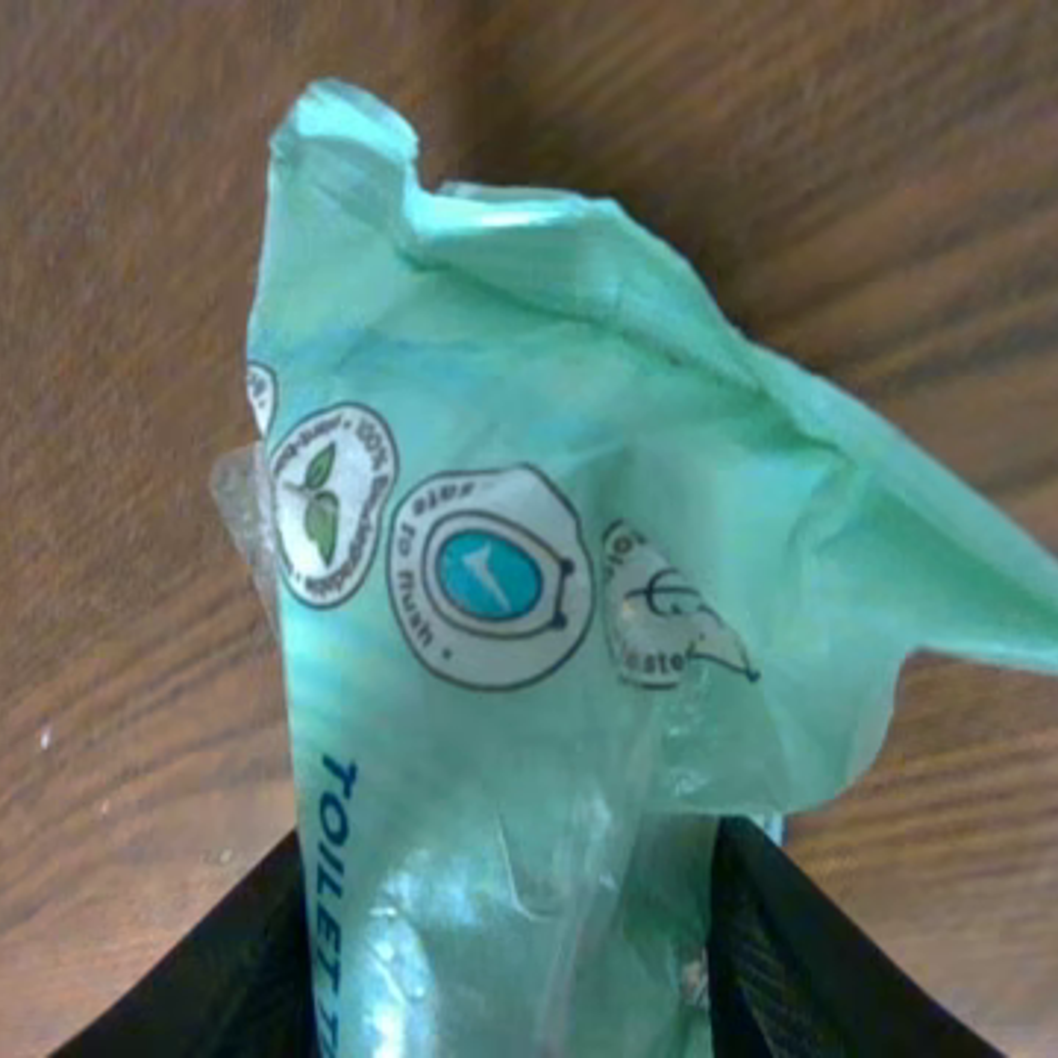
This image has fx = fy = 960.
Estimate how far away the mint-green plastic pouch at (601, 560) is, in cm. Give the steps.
Physical size ≈ 5.6 cm
Edges: (309, 929), (767, 351)
Size in the image = √((767 - 309)² + (929 - 351)²) = 737 px
Distance = focal length × physical size / size in the image = 960 × 5.6 / 737 = 7.3 cm
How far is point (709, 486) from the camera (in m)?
0.074
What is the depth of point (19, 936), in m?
0.205
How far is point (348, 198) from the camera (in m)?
0.076
